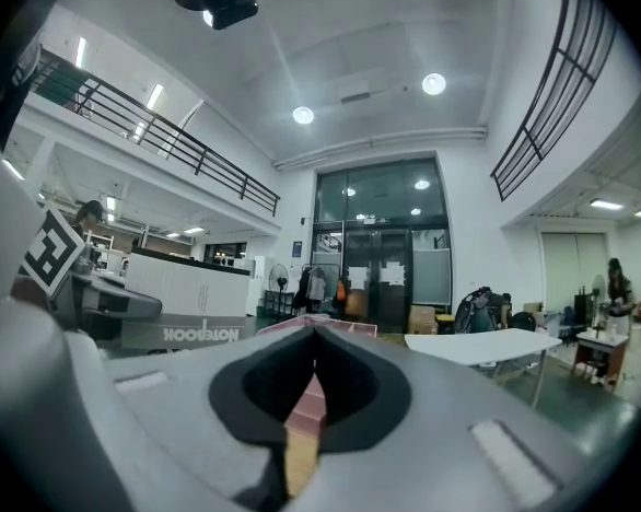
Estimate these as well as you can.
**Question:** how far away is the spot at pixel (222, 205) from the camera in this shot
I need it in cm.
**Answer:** 315.1

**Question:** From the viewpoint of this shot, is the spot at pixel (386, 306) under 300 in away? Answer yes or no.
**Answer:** yes

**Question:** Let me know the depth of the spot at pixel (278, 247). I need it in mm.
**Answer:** 4712

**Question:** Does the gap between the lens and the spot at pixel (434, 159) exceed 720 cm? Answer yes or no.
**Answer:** no

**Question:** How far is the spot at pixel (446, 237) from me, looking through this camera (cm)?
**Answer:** 328.7

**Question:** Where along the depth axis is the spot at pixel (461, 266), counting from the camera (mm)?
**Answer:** 2851

